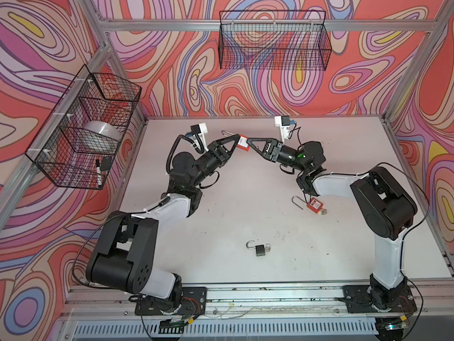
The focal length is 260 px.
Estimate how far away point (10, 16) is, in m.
0.593
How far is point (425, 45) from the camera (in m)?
0.996
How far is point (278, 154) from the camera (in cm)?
74.8
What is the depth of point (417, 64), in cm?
104.8
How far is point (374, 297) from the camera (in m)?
0.672
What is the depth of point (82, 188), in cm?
69.2
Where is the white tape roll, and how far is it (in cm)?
(96, 134), 70.3 cm
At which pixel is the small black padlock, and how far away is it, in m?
(260, 250), 0.831 m
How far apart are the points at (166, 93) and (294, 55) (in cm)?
59.4
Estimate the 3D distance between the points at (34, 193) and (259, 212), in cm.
65.7
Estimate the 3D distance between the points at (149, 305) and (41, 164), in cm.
47.8
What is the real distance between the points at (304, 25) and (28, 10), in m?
0.793
